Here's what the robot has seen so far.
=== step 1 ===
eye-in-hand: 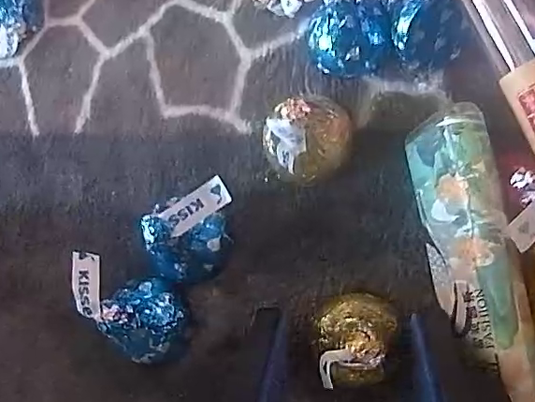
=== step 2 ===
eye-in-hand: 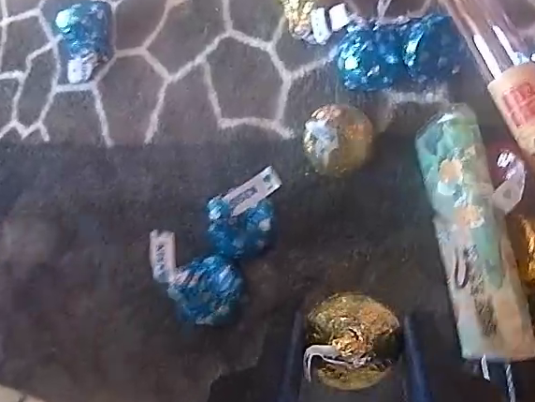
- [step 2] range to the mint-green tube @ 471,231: 14.1 cm.
